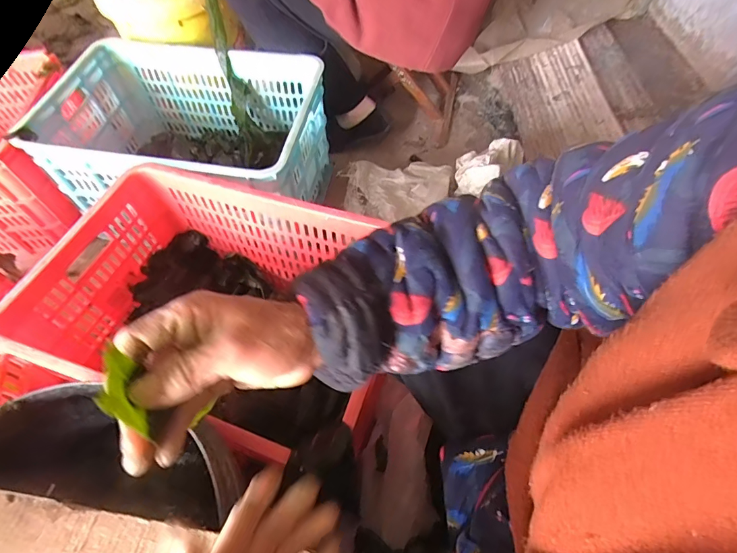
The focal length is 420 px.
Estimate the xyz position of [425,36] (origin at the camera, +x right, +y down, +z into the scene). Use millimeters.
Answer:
(122, -521, 909)

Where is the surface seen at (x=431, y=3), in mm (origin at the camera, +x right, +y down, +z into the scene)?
(132, -570, 875)

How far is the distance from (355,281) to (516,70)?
4.988 ft

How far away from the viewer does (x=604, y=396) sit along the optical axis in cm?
20.0

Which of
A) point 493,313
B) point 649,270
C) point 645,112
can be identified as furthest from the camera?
point 645,112

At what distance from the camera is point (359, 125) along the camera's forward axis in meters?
1.135

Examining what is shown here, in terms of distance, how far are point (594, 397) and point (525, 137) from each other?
3.919ft

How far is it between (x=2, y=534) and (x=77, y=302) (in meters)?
0.452

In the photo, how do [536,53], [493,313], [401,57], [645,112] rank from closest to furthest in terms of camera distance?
[493,313] → [401,57] → [645,112] → [536,53]

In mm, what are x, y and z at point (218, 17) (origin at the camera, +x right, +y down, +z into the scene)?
(-337, -581, 932)

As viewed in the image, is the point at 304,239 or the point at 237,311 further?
the point at 304,239

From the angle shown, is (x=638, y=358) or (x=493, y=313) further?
(x=493, y=313)

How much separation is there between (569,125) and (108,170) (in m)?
1.184

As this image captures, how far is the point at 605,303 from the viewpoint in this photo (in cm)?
26.2

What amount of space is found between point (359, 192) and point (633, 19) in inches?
64.07

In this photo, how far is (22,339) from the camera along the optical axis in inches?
24.42

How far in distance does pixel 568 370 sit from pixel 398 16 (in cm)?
81.8

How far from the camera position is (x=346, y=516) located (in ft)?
2.012

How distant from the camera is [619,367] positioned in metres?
0.195

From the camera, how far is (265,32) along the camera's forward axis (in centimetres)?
91.2

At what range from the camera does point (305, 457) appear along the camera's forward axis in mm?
450

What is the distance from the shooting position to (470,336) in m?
0.295

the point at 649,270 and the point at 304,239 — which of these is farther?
the point at 304,239
